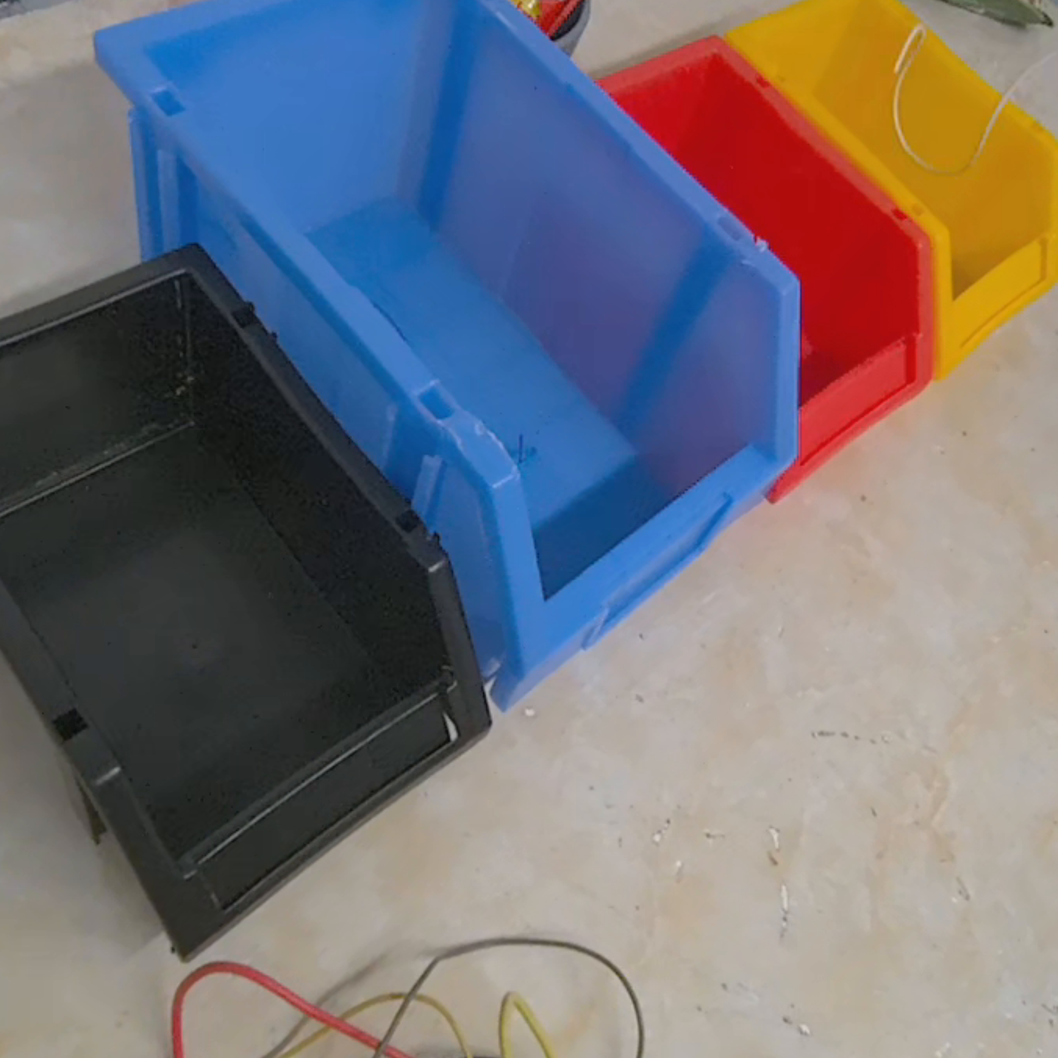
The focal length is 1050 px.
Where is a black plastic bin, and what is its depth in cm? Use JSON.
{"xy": [203, 579], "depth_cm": 37.6}
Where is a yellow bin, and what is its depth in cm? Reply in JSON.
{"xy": [829, 44], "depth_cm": 55.0}
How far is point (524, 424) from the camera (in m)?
0.439
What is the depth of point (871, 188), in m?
0.457
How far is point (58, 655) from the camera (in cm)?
35.1
